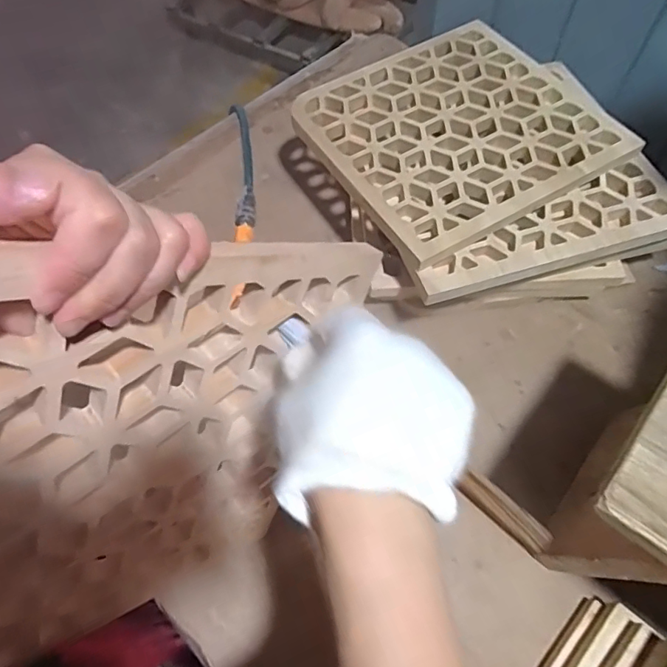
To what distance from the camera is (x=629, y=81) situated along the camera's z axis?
1.863 metres

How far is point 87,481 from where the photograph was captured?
0.842ft

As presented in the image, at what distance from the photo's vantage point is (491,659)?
17.20 inches

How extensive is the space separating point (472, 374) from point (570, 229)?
0.616 ft

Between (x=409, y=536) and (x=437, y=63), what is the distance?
2.129ft

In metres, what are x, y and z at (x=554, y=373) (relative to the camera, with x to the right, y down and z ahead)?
(0.253, 0.048, 0.581)

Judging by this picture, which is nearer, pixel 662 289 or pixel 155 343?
pixel 155 343

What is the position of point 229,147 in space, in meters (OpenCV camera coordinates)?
(-0.163, -0.289, 0.772)

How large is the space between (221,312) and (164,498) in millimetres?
142

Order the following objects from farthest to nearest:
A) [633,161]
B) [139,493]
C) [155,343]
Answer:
[633,161] > [139,493] > [155,343]

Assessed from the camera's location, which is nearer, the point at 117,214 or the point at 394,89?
the point at 117,214

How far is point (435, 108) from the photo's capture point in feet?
2.053

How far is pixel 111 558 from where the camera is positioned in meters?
0.304

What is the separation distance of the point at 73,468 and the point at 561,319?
567 millimetres

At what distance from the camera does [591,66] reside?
1.897 m

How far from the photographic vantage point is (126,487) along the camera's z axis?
28.7 cm

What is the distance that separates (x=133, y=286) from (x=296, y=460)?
10.1cm

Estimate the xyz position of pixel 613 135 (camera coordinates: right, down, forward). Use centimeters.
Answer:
(32.0, -22.7, 60.1)

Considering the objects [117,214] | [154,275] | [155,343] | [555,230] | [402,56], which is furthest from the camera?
[402,56]

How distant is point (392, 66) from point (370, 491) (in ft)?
2.086

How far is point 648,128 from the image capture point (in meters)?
1.878

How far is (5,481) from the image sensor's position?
219 millimetres

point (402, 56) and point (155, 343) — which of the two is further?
point (402, 56)
